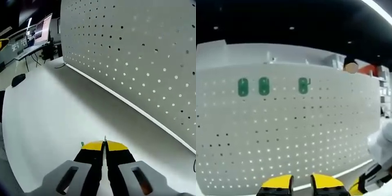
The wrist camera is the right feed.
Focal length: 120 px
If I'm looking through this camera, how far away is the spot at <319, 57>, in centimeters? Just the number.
323.5
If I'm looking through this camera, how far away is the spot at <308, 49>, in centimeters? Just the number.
313.9
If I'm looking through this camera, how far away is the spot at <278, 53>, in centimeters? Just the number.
288.8
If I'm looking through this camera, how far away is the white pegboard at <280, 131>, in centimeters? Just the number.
30.5
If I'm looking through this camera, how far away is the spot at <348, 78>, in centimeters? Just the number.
38.8
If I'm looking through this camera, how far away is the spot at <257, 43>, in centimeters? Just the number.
273.9
